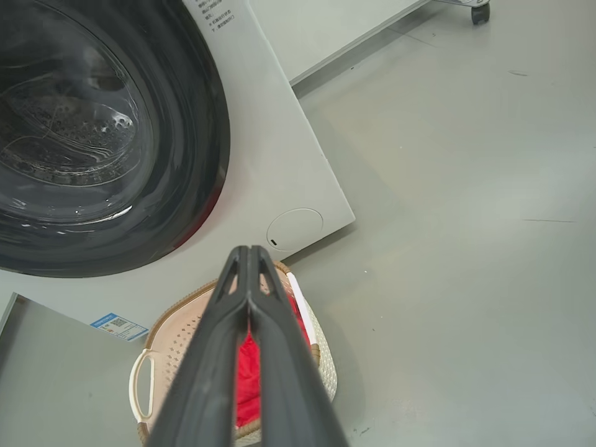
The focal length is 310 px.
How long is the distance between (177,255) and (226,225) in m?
0.114

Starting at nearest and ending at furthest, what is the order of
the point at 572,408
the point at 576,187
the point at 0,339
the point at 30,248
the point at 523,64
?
the point at 572,408 → the point at 30,248 → the point at 576,187 → the point at 523,64 → the point at 0,339

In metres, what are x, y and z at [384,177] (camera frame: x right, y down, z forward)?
(0.196, -0.104, 0.732)

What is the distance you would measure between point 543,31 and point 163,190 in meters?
0.969

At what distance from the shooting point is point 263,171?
1.646ft

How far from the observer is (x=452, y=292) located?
500mm

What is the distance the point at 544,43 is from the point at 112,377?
131.6 cm

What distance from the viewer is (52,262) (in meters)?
0.460

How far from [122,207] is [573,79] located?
0.900 metres

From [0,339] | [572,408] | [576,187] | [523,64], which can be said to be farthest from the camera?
[0,339]

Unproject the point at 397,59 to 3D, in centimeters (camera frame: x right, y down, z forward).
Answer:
(31.1, -51.6, 103.9)

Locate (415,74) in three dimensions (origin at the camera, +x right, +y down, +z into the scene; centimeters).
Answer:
(33.2, -42.5, 94.2)

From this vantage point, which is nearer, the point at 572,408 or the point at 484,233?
the point at 572,408

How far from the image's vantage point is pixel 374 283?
568 millimetres

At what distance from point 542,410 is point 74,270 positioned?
0.696 metres

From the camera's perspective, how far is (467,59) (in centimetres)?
87.6

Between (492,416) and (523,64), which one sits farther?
(523,64)

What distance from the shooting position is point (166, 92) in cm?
37.8

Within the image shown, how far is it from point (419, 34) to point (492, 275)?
914 millimetres

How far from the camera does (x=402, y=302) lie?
0.523 meters

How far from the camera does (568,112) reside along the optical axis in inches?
24.72

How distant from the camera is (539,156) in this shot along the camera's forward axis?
0.595 metres

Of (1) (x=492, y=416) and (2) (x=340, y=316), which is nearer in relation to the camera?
(1) (x=492, y=416)
